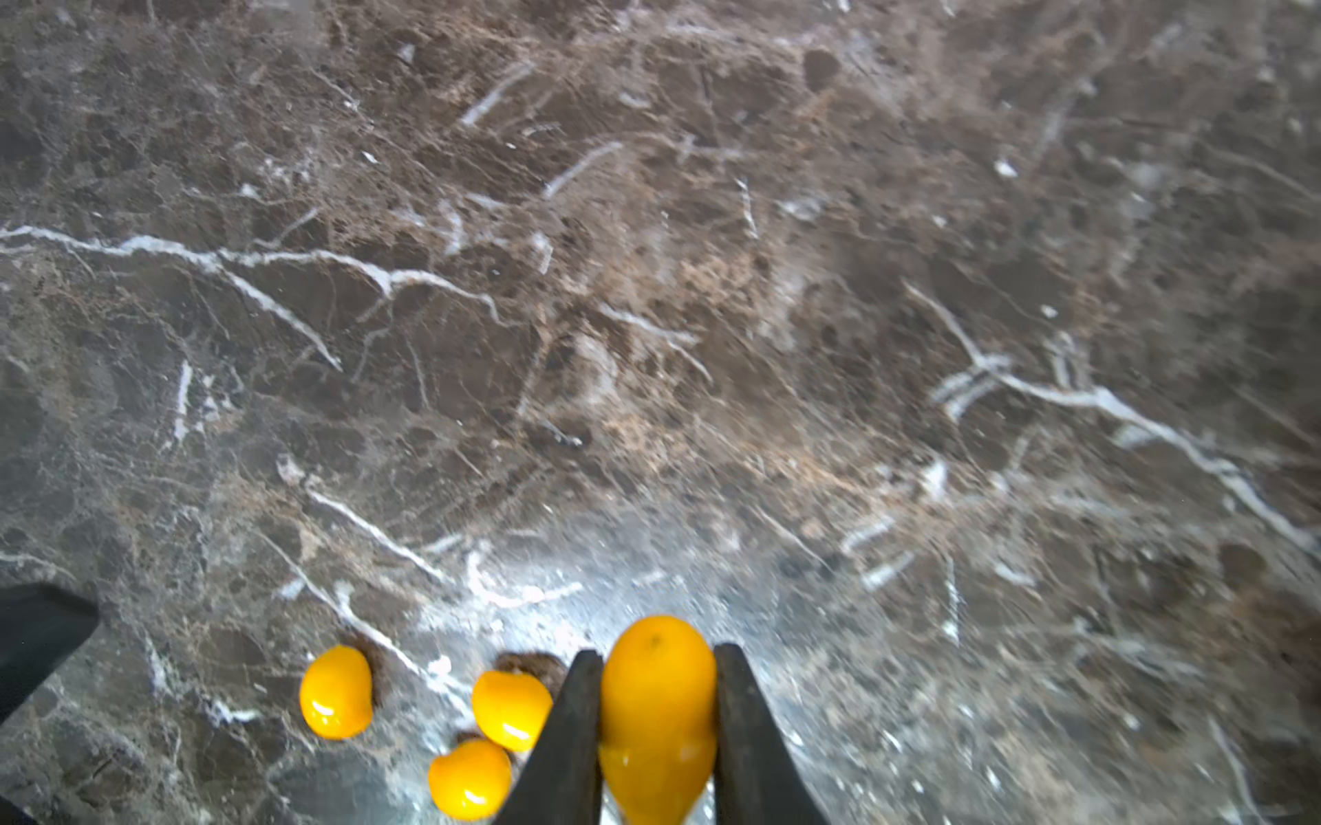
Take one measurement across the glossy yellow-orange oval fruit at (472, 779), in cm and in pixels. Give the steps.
True span ≈ 3.5 cm
Edges: (431, 792), (511, 768)
Span in the image = √((511 − 431)² + (792 − 768)²) = 84 px
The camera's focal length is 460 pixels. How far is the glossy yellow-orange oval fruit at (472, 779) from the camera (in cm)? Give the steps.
Distance from the camera = focal length × true span ÷ span in the image = 460 × 3.5 ÷ 84 = 19.2 cm
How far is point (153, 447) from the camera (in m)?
0.24
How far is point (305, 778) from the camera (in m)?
0.23
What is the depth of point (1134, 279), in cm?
18.3
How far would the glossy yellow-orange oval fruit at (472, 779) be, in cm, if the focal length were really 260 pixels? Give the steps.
Distance from the camera = focal length × true span ÷ span in the image = 260 × 3.5 ÷ 84 = 10.8 cm
